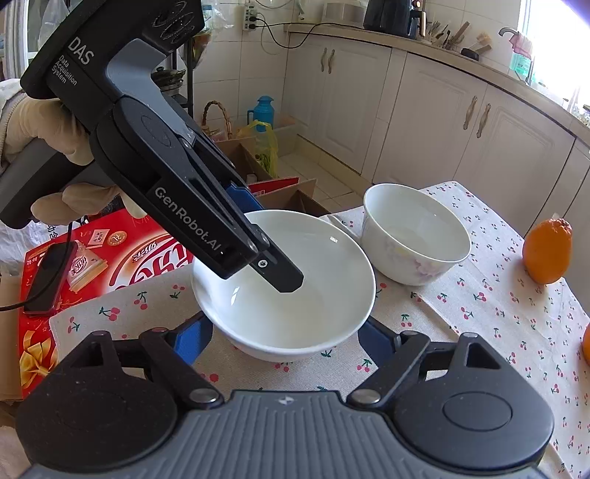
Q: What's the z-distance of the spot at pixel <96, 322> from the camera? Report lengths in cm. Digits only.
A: 17.1
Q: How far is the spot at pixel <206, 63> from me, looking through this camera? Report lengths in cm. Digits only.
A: 123.6
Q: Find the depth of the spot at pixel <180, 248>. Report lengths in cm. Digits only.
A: 42.4
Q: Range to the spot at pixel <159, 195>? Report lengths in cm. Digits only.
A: 8.6
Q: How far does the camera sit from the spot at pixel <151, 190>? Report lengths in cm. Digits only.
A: 8.4
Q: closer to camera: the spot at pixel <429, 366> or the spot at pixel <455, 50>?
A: spot at pixel <429, 366>
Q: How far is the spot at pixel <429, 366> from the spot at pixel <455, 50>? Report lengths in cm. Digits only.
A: 164.8
